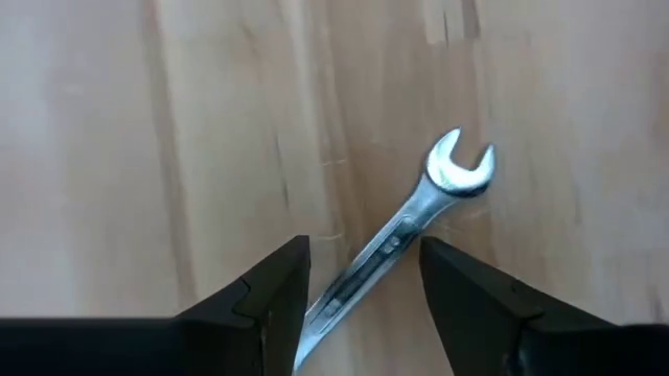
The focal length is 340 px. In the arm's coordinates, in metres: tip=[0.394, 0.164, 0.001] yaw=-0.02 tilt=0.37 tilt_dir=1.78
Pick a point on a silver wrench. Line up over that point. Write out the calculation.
Silver wrench: at (413, 225)
Spot straight below the gripper: (368, 245)
Gap right in the image ≈ 0.015 m
Gap up in the image ≈ 0.006 m
Image right, in the arm's axes = (cos(yaw), sin(yaw)) = (cos(-0.02), sin(-0.02)) = (1.000, -0.020)
Image up, in the arm's axes = (-sin(yaw), cos(yaw)) = (0.020, 1.000)
Move = gap right · image right + gap up · image up = 0.015 · (1.000, -0.020) + 0.006 · (0.020, 1.000) = (0.015, 0.006) m
Goal = tip + move = (0.394, 0.164) + (0.015, 0.006) = (0.409, 0.170) m
Length of the move = √(0.015² + 0.006²) = 0.016 m
Already lined up (within 0.02 m)? 0.016 < 0.02, so yes
